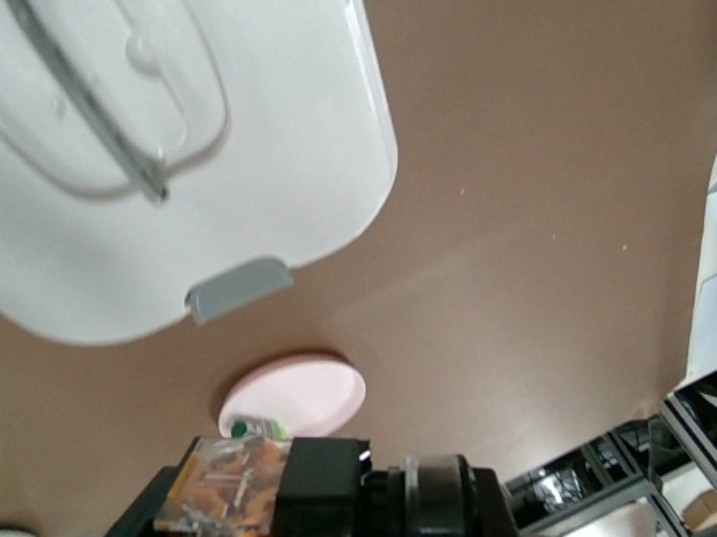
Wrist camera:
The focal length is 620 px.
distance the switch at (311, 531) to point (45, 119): 22.4 cm
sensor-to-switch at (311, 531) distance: 12.2 cm
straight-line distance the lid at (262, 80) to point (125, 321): 16.8 cm
